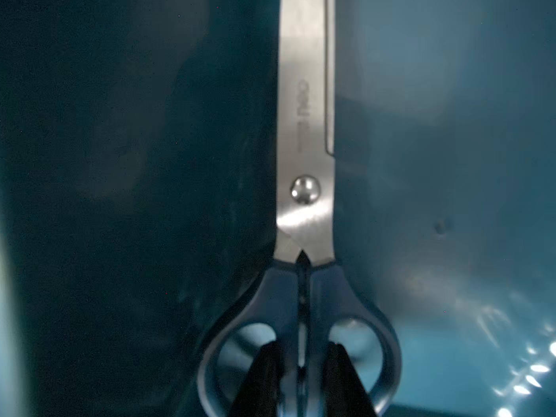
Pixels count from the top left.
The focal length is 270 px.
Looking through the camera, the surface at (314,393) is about 8.6 centimeters away.
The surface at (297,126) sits 7.0 centimeters from the camera.
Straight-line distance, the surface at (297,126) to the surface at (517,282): 9.9 centimeters.
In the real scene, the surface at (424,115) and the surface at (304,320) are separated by 7.2 centimeters, point to point.
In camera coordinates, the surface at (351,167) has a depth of 8.3 centimeters.
